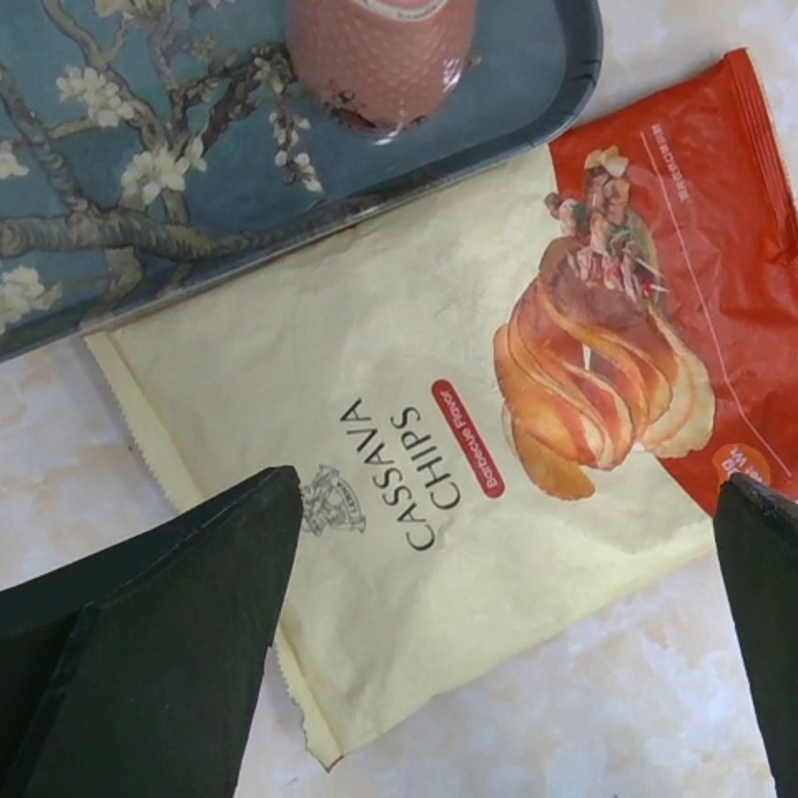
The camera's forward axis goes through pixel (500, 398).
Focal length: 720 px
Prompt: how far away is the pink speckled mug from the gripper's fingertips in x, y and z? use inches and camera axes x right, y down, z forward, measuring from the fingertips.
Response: -1.5, -4.9, 2.7

